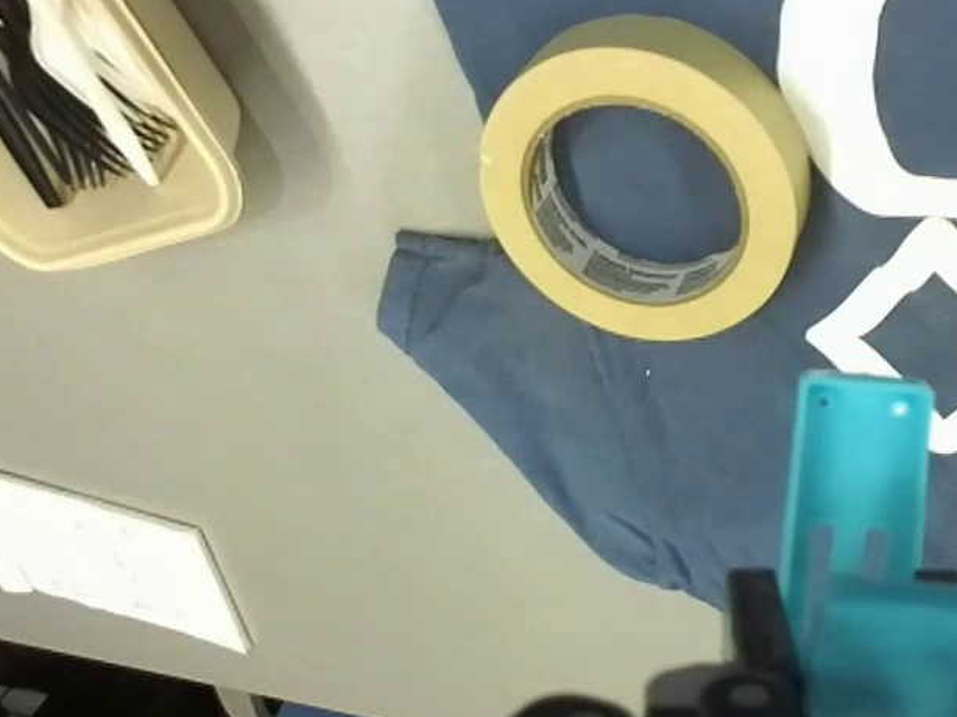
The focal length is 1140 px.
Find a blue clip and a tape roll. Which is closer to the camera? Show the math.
Blue clip: pixel (906, 641), depth ≈ 14.2 cm
Tape roll: pixel (628, 61), depth ≈ 35.4 cm
Depths: 14.2 < 35.4
Answer: blue clip
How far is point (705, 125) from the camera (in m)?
0.361
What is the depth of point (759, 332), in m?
0.443
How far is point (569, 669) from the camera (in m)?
0.698
